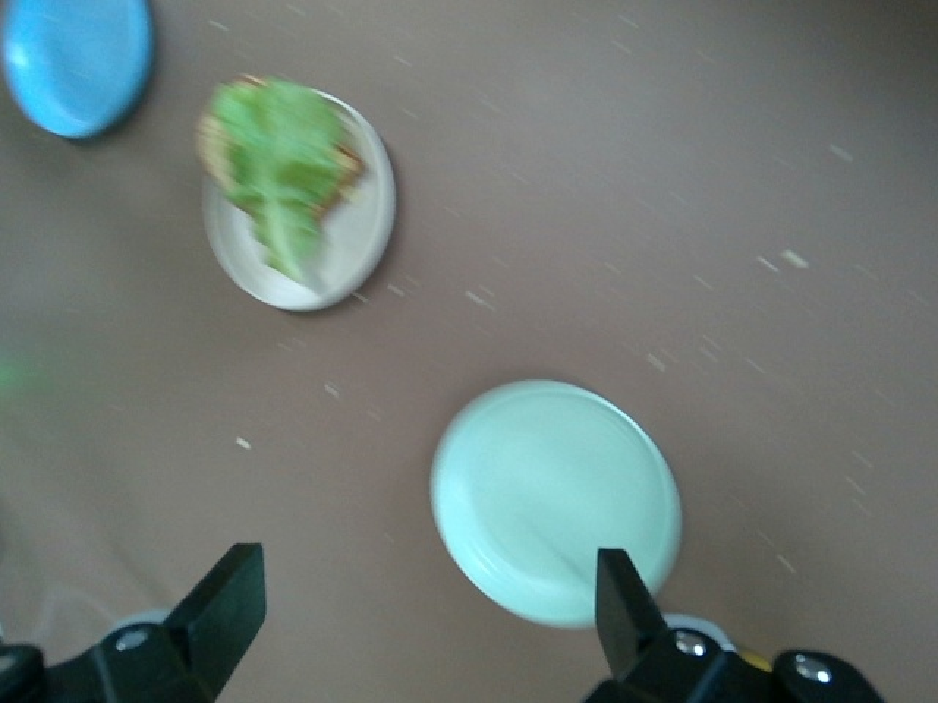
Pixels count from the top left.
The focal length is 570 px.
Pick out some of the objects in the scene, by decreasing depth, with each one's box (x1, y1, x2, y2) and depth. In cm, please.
blue plate: [3, 0, 154, 139]; 63.7 cm
bread slice: [196, 75, 365, 220]; 52.9 cm
white plate: [204, 91, 396, 312]; 52.8 cm
green lettuce leaf: [211, 79, 346, 283]; 49.9 cm
blue plate: [431, 381, 680, 627]; 48.6 cm

